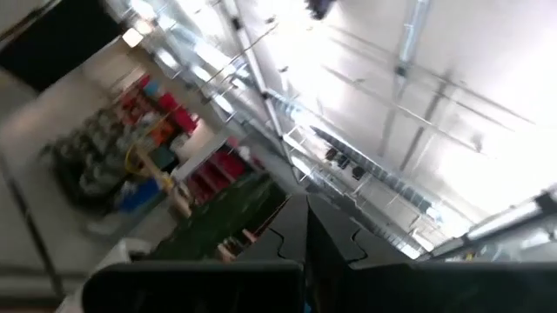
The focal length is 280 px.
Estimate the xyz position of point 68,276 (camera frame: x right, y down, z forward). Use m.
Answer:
(-1.465, 0.815, 1.921)

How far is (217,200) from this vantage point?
424 mm

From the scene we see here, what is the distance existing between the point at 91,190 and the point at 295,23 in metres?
2.988

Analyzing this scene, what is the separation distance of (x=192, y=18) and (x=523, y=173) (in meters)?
4.459

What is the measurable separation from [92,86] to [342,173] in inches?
175.00

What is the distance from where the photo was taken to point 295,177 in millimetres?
5953

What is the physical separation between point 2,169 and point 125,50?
10.762 feet

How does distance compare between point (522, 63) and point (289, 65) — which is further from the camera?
point (289, 65)

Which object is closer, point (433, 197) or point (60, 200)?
point (60, 200)

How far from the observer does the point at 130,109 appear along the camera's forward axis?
10.639 feet

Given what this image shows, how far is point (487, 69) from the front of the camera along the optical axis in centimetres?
228.1

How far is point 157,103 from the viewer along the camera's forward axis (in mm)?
3079

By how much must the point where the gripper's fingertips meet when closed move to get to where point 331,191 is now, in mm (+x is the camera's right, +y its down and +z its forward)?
(958, 612, 5316)

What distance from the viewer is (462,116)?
9.012 feet

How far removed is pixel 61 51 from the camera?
420.1 centimetres

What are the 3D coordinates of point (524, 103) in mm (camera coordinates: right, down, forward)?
(1957, -443, 2239)

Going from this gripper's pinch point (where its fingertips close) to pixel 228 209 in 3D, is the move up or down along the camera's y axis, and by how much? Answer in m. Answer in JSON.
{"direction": "down", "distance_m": 0.056}

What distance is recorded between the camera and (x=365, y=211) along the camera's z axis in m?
4.911

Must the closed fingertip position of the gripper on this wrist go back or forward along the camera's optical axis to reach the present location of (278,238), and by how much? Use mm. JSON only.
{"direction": "back", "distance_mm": 40}

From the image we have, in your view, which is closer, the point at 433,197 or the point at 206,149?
the point at 433,197

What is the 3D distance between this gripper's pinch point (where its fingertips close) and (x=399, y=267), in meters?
0.071

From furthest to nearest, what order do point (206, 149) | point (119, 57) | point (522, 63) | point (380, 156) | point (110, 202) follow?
point (206, 149), point (119, 57), point (380, 156), point (110, 202), point (522, 63)

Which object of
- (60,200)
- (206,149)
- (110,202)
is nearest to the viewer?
(60,200)

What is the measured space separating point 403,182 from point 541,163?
5.527 ft

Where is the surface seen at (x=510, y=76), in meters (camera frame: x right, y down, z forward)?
(1.807, -0.652, 2.192)

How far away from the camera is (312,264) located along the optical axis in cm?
9.0

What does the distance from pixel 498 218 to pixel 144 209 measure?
10.566ft
